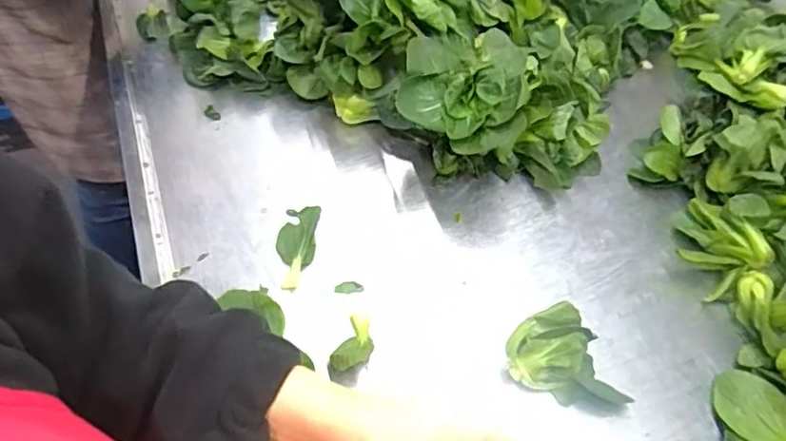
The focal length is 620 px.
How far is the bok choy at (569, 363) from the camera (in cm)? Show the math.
Endpoints: (562, 301), (623, 404)
Physical span ≈ 10.9 cm
Span in pixels = √((623 - 562)² + (404 - 301)²) = 120 px
Depth = focal length × physical span / span in pixels = 620 × 10.9 / 120 = 56.3 cm
